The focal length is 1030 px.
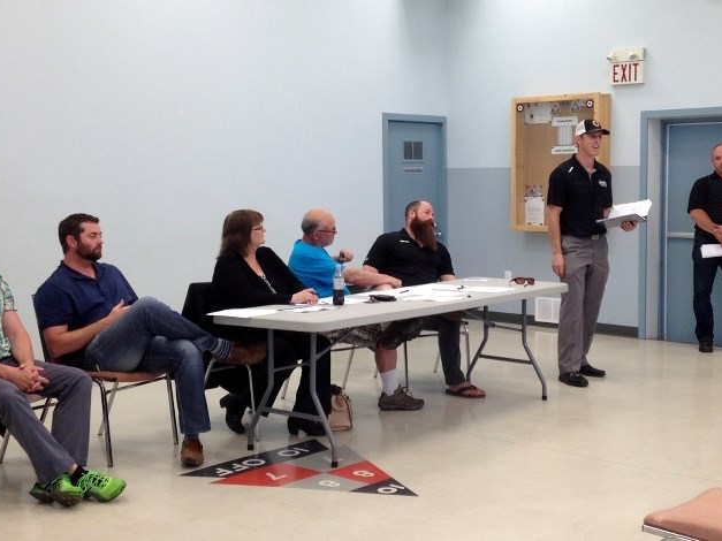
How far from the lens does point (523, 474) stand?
14.5ft

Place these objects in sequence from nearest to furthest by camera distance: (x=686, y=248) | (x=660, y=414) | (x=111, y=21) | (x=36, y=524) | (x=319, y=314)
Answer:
(x=36, y=524) < (x=319, y=314) < (x=660, y=414) < (x=111, y=21) < (x=686, y=248)

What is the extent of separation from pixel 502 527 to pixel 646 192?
191 inches

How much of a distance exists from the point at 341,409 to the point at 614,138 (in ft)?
13.4

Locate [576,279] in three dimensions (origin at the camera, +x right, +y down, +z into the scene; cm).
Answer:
(132, 5, 635)

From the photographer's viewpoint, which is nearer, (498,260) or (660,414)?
(660,414)

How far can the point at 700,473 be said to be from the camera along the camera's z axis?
14.6 ft

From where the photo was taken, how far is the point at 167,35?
6962 mm

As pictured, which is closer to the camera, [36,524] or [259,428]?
[36,524]

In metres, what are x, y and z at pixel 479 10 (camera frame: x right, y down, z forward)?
(1.02, -2.24, 8.93)

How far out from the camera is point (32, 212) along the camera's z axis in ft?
20.7

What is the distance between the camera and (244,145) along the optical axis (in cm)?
748

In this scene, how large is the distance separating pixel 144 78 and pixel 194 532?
3944 millimetres

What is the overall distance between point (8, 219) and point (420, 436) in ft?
9.53

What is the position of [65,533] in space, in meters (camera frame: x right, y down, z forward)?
(-1.07, 0.96, 3.69)

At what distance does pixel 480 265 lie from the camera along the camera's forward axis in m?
9.13

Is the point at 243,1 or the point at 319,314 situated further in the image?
the point at 243,1

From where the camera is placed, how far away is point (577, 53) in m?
8.33

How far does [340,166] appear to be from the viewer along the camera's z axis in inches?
325

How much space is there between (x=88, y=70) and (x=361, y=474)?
3.48 metres

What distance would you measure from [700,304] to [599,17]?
2.39m

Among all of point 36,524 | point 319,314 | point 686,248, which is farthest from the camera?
point 686,248

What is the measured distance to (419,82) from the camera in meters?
8.91
